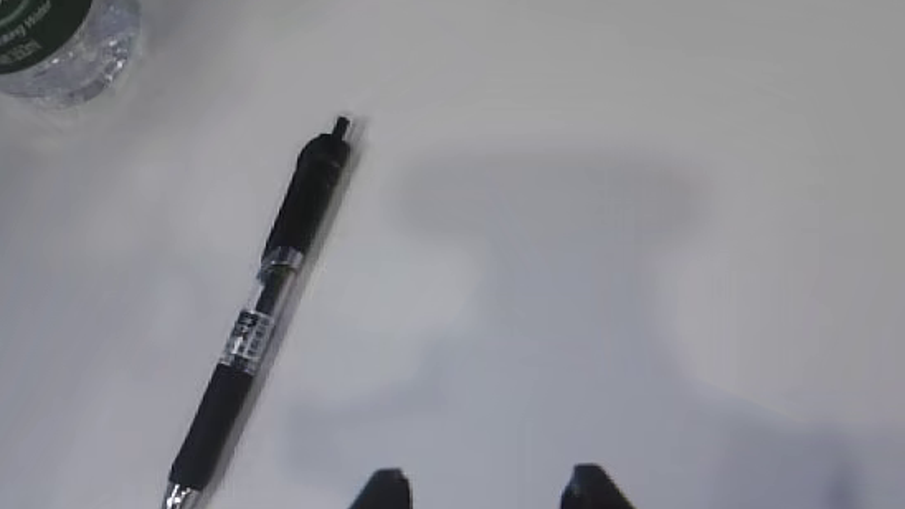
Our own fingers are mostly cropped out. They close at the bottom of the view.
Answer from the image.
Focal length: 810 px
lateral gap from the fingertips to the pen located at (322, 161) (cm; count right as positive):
-5
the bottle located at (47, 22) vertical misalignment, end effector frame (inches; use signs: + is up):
2
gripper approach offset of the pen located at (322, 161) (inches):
7
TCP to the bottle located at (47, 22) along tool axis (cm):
20
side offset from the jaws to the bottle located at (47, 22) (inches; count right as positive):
-6
